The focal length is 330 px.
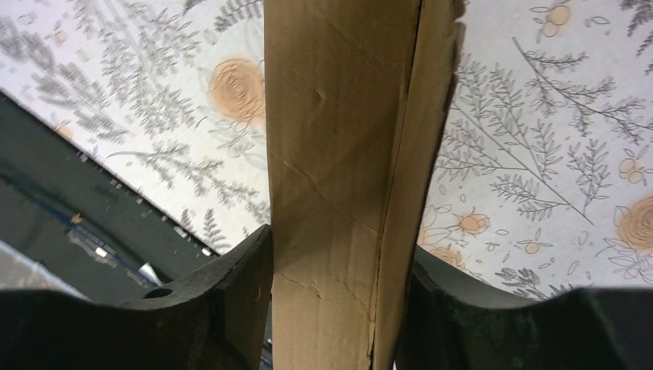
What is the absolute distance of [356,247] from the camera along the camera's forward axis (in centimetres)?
12.8

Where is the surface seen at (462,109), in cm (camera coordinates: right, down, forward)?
(8.3, -4.9, 20.7)

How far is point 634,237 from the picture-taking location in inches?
8.93

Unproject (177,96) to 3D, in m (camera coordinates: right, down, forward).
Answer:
(-0.102, -0.062, 0.222)

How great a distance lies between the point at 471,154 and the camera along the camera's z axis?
0.217m

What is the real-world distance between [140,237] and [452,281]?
10.31 inches

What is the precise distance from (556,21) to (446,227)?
0.458ft

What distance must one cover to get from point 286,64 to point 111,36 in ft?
0.574

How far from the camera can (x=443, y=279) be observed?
8.2 centimetres

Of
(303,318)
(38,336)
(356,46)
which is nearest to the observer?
(38,336)

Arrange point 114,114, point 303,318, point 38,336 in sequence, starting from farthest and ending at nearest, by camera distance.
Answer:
point 114,114, point 303,318, point 38,336

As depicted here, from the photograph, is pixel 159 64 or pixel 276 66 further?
pixel 159 64

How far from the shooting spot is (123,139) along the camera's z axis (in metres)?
0.237

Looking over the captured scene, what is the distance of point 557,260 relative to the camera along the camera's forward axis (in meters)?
0.239

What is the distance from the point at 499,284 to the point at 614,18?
183mm

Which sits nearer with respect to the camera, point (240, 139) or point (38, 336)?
point (38, 336)

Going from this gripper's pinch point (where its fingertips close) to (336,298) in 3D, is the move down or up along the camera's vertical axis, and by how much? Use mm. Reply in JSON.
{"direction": "down", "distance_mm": 27}

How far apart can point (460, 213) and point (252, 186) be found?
5.88 inches

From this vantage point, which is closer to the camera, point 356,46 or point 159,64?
point 356,46

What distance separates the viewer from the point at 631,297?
0.033m

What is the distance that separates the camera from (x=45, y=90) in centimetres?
23.0

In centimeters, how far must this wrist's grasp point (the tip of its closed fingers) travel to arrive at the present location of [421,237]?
11.6

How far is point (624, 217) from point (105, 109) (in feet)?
1.195

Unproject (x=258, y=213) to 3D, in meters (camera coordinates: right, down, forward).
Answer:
(-0.053, 0.019, 0.249)

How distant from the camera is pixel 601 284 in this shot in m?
0.243

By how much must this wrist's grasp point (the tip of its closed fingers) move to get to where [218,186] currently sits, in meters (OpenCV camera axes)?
(-0.081, -0.020, 0.094)

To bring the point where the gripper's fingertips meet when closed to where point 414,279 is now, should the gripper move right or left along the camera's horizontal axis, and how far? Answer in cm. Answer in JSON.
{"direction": "right", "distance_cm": 2.2}
